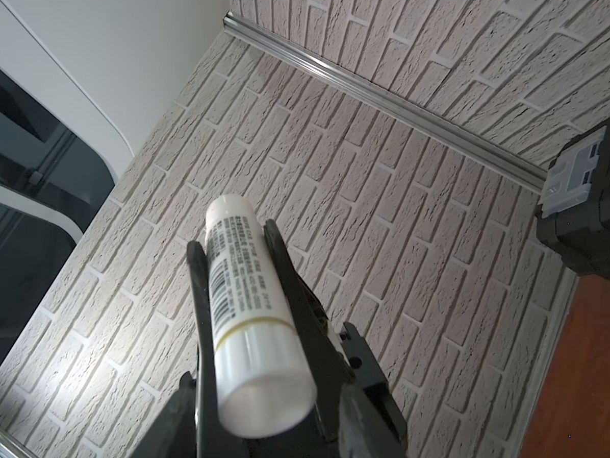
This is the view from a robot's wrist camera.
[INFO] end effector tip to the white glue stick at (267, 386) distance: 0.018 metres.
